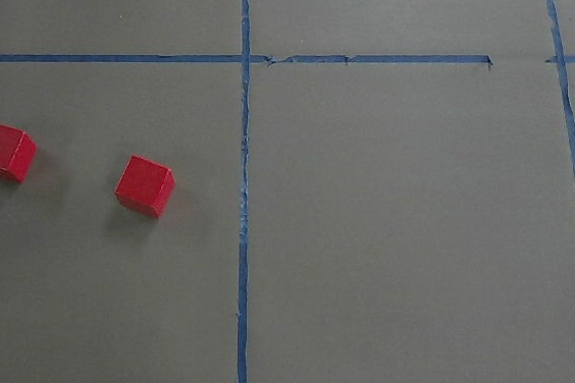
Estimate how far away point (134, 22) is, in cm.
91.9
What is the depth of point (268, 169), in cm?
85.0
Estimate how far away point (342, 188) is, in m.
0.843
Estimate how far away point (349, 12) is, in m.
0.928
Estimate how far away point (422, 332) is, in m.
0.786
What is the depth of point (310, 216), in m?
0.826
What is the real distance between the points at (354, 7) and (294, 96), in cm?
15.0
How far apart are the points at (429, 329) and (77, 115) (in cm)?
48.3
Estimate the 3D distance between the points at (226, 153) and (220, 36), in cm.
15.9
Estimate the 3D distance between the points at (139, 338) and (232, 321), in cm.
10.4
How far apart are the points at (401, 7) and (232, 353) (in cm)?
48.5
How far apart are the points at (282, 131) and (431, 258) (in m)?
0.228
